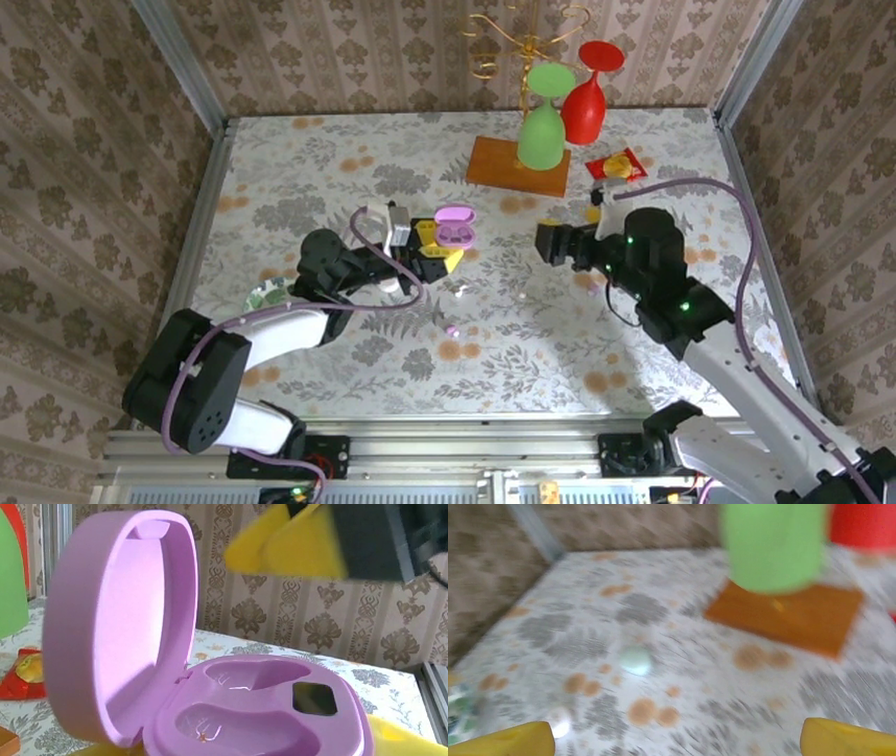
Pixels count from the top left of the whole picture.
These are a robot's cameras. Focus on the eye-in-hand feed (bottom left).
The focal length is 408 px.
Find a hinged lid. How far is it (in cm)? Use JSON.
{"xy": [120, 624], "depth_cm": 8.1}
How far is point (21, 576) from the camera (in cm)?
28.9
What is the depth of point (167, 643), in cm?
10.3
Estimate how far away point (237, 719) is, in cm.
7.4
